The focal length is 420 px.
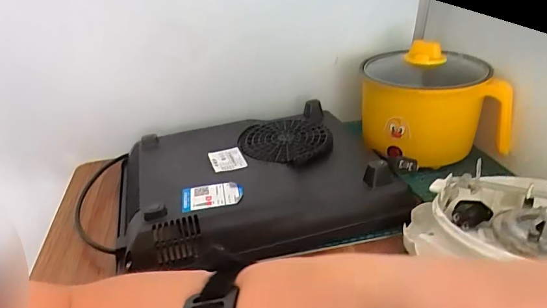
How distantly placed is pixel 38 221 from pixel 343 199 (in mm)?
907

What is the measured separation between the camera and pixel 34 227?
106.1 centimetres

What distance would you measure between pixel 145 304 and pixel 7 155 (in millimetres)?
863

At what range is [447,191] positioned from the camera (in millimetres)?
430

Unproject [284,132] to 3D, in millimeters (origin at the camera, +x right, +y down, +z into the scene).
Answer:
(15, -30, 591)

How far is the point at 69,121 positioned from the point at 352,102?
552mm

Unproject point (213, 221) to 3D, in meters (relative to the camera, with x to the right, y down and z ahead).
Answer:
(-0.064, 0.072, 0.451)

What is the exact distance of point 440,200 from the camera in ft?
1.395

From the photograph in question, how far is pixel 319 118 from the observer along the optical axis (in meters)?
0.630

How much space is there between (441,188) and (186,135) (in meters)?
0.358

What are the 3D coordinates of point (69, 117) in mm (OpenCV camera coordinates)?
(-396, -71, 822)

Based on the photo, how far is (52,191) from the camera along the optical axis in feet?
3.300

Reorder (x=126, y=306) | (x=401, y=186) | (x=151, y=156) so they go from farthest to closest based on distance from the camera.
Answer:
(x=151, y=156) → (x=401, y=186) → (x=126, y=306)

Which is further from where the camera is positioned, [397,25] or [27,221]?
[27,221]

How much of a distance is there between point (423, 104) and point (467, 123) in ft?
0.229

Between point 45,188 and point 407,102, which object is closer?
point 407,102

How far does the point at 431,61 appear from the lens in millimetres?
543

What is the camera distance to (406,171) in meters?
0.497

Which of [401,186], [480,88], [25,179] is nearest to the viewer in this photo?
[401,186]

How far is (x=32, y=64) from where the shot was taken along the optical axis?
31.38 inches

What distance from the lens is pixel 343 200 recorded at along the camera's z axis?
1.473ft

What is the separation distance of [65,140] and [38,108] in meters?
0.081

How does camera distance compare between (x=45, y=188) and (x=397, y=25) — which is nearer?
(x=397, y=25)
